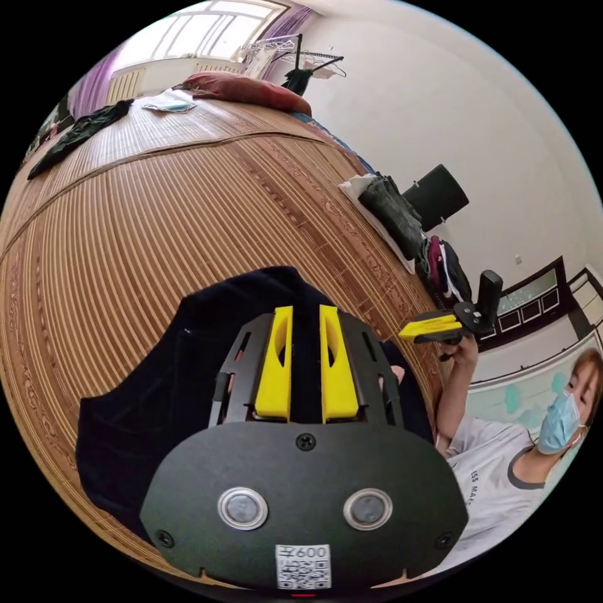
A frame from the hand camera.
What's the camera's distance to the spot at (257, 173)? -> 39 cm
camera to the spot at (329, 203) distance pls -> 47 cm
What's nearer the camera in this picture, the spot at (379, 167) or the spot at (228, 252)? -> the spot at (228, 252)
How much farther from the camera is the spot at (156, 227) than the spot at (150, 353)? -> 5 cm
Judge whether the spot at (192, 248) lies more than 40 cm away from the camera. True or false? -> false
